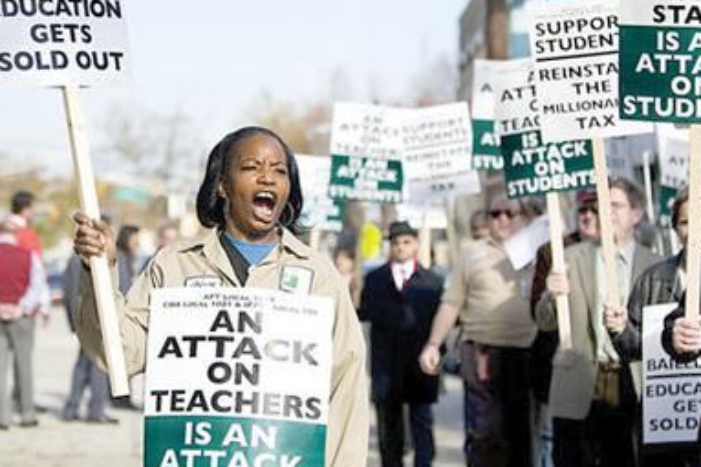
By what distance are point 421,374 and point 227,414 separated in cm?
991

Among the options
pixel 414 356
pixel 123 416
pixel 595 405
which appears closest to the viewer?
pixel 595 405

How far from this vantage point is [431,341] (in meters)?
14.3

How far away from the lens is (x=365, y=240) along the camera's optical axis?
38728 millimetres

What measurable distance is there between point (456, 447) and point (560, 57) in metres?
9.72

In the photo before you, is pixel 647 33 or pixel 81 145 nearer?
pixel 81 145

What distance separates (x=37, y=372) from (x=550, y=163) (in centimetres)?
2058

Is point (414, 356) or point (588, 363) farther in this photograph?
point (414, 356)

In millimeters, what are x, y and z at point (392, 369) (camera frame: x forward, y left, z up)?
(16573, -332, -1070)

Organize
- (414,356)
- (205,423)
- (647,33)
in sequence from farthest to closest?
1. (414,356)
2. (647,33)
3. (205,423)

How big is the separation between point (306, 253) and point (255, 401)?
0.54 meters

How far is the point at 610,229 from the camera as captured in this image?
33.9 feet

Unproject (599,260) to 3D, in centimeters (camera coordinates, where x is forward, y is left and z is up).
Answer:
(1150, -136, -15)

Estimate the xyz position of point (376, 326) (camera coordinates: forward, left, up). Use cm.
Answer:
(1709, -21, -76)

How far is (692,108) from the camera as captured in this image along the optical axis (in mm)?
8970

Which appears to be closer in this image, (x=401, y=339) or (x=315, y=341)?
(x=315, y=341)

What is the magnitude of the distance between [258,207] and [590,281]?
16.5 feet

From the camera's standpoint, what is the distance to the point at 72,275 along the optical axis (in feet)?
71.6

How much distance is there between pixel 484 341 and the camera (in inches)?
554

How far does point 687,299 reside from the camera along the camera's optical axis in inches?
329

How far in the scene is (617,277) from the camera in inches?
435

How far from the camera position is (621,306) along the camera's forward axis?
10294mm

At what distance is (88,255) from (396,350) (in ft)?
32.9
